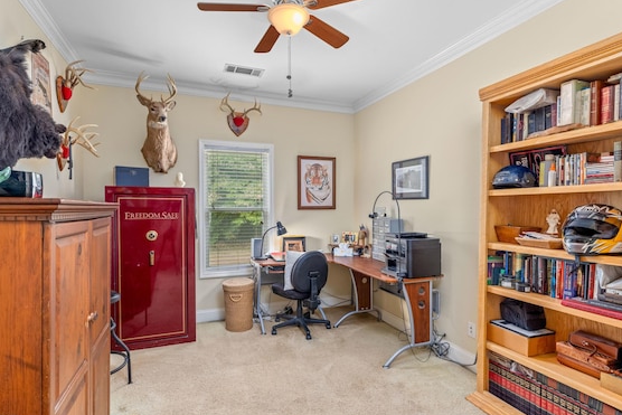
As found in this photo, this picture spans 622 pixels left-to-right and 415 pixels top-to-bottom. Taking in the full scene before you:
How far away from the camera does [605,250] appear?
179 centimetres

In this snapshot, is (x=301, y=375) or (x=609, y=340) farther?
(x=301, y=375)

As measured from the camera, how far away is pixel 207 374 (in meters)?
2.82

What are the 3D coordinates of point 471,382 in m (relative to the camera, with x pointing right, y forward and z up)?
(1.24, 2.72, -1.35)

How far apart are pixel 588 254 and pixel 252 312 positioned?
3.10 m

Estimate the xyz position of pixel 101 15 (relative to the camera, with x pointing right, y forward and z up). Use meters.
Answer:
(-1.52, 2.44, 1.40)

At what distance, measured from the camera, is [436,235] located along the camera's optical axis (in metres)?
3.28

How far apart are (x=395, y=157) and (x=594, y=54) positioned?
215 centimetres

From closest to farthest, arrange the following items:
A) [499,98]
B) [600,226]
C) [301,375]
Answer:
[600,226], [499,98], [301,375]

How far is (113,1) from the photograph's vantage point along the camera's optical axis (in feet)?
7.47

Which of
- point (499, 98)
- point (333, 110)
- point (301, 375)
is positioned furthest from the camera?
point (333, 110)

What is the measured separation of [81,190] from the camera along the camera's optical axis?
137 inches

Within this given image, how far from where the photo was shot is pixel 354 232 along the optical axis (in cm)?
459

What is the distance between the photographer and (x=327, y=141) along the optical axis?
458cm

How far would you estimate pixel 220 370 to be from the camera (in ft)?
9.44

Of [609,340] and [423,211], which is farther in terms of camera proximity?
[423,211]

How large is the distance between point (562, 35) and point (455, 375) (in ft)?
8.47

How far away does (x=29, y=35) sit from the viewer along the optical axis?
2290mm

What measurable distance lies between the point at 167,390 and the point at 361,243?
2.63 meters

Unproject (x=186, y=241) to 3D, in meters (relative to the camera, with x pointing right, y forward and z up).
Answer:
(-1.26, 3.45, -0.34)

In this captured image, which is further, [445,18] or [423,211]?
[423,211]

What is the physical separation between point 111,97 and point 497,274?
3.96m

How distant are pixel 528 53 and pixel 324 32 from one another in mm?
1475
